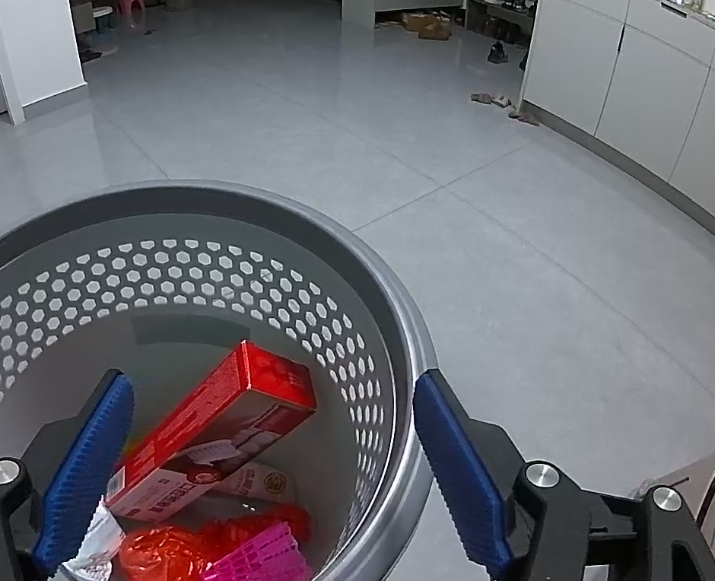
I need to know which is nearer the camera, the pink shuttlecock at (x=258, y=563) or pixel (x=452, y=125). pink shuttlecock at (x=258, y=563)
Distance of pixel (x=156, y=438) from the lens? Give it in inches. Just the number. 11.5
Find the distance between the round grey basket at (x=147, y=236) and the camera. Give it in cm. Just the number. 26.7
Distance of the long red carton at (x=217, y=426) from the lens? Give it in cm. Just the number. 25.8
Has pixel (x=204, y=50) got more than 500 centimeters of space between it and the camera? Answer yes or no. no
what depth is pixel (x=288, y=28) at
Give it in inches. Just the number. 116.1
